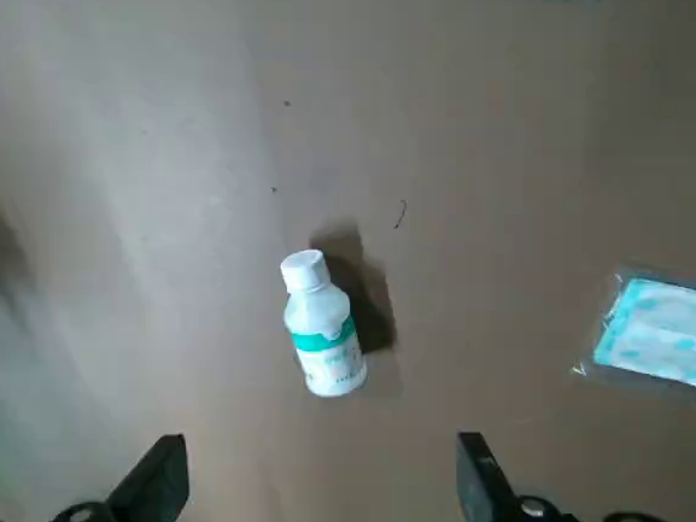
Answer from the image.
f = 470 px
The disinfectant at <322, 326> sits 30.5 cm from the camera.
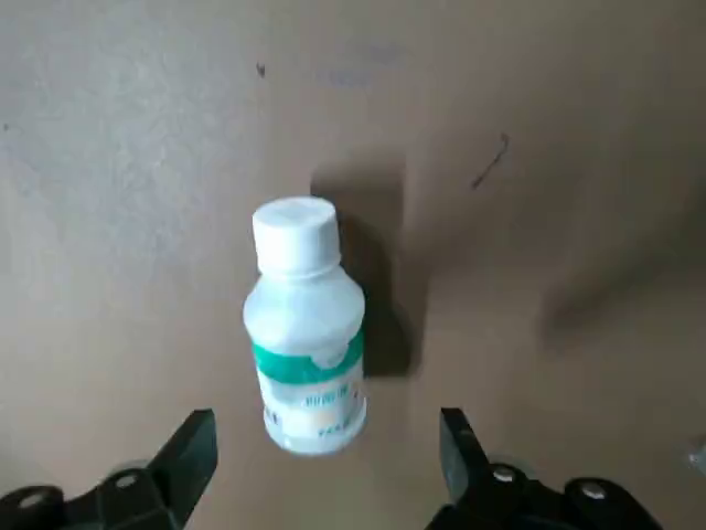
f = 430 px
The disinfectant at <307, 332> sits 14.8 cm from the camera.
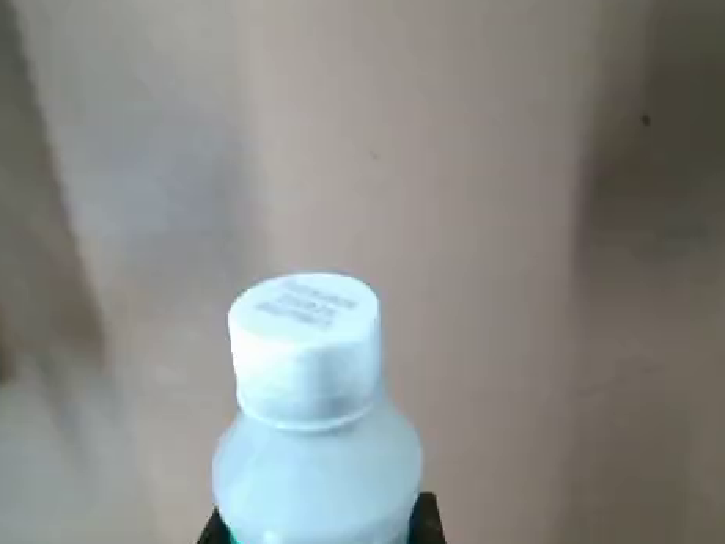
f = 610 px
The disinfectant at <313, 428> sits 10.9 cm from the camera.
